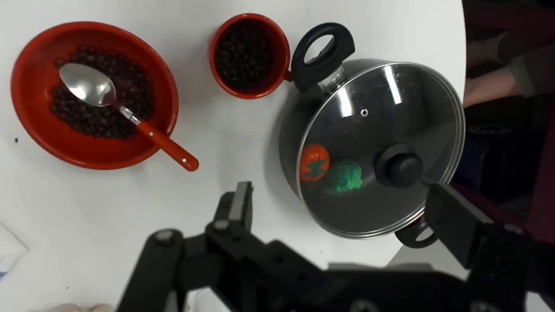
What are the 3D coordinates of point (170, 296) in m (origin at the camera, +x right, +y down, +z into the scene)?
(-0.028, 0.036, 0.083)

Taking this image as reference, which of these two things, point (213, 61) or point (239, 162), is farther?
point (239, 162)

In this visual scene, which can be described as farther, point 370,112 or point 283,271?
point 370,112

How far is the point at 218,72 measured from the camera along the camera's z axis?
371 millimetres

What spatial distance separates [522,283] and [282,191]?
43.9 centimetres

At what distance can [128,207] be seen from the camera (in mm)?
453

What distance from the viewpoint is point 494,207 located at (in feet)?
3.736

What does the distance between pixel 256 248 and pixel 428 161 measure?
1.341ft

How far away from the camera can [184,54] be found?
401mm

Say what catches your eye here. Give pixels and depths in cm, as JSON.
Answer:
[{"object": "spoon", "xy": [126, 114], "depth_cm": 37.2}]

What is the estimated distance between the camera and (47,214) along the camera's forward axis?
0.427 m

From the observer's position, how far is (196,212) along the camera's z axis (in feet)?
1.594

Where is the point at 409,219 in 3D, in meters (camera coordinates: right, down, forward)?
(0.198, 0.095, 0.479)

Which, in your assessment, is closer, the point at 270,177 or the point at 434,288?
the point at 434,288

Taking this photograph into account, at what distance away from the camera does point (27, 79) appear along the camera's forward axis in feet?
1.093

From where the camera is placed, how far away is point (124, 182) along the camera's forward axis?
439 millimetres

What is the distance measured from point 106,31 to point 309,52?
0.252 metres

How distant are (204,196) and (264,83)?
0.201 m
